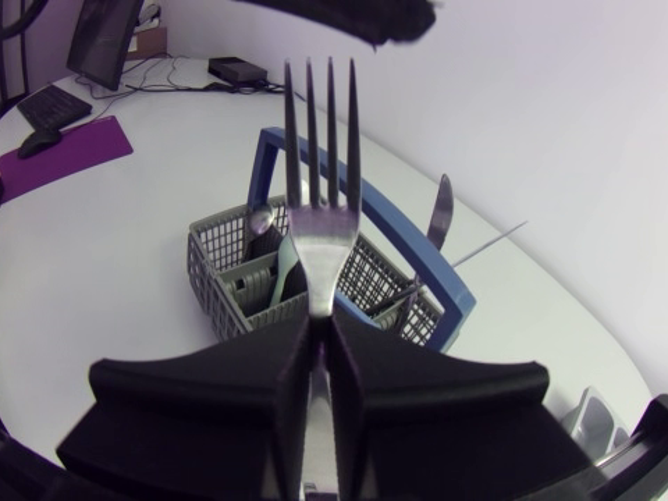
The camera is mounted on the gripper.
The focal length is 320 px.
1. Check whether the distance from the camera to pixel 235,238 is below 80 cm. (yes/no)
yes
2. How far does pixel 461,13 lie from the point of view of this shot? Roughly is fine.
It's 48 cm away.
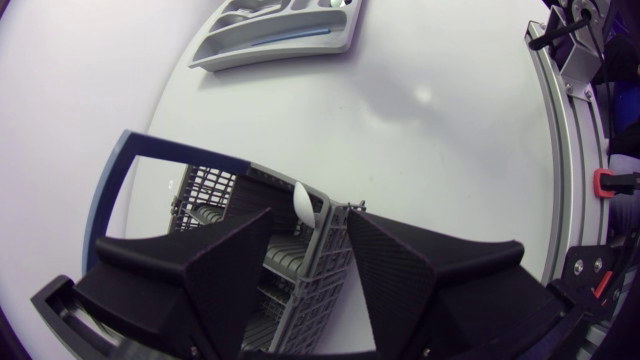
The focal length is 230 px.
3. Check whether the distance from the camera to pixel 283,144 is below 20 cm. (yes/no)
no
4. How far does pixel 294,86 lie from the point of view of this shot? Roughly is fine.
It's 32 cm away.
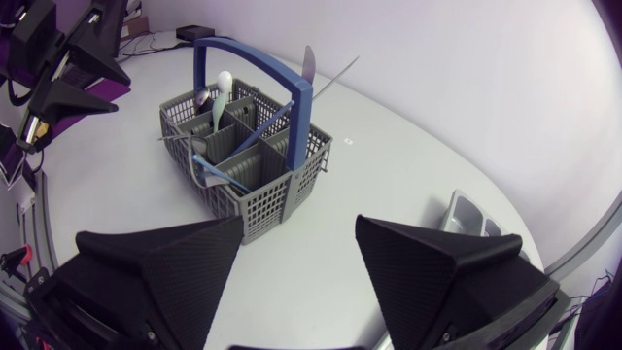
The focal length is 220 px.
5. Check whether the distance from the camera to the basket near 244,157 is below 47 cm. (yes/no)
yes
6. How far does pixel 459,111 lie from the point of view of this shot? Roughly is fine.
It's 51 cm away.
